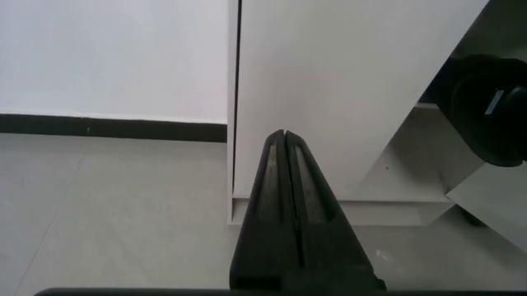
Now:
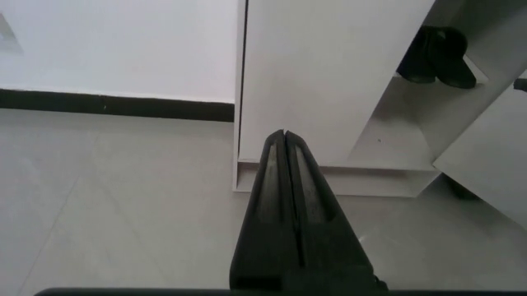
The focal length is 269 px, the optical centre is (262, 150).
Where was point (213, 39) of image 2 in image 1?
[204, 58]
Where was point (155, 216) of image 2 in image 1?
[140, 255]
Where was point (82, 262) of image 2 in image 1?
out of view
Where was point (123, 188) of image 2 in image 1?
[106, 222]
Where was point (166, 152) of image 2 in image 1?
[155, 179]
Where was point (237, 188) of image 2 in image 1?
[232, 221]
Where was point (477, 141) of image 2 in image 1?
[501, 175]
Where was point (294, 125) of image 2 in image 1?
hidden
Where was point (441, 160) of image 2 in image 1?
[456, 192]
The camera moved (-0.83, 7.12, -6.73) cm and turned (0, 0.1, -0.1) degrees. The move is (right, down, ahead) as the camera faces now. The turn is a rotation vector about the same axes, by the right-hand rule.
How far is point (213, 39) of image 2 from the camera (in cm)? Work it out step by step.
Match in image 1: (204, 58)
Lens distortion: small
With the camera's turn undone = (204, 58) rotated by (0, -0.1, 0.1) degrees = (204, 58)
Parallax in y = 58 - 39 = 19 px
Pixels from centre = 58 - 150 = -92 px
Depth = (focal length * move down - pixels from centre * move ahead) / parallax = (269 * 7.12 - (-92) * (-6.73)) / 19 = (1915.28 - 619.16) / 19 = 1296.12 / 19 = 68.2 cm
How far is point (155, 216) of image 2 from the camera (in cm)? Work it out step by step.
Match in image 1: (140, 255)
Lens distortion: small
With the camera's turn undone = (140, 255) rotated by (0, -0.1, 0.1) degrees = (139, 255)
Parallax in y = 255 - 216 = 39 px
Pixels from centre = 255 - 150 = 105 px
Depth = (focal length * move down - pixels from centre * move ahead) / parallax = (269 * 7.12 - 105 * (-6.73)) / 39 = (1915.28 - (-706.65)) / 39 = 2621.93 / 39 = 67.2 cm
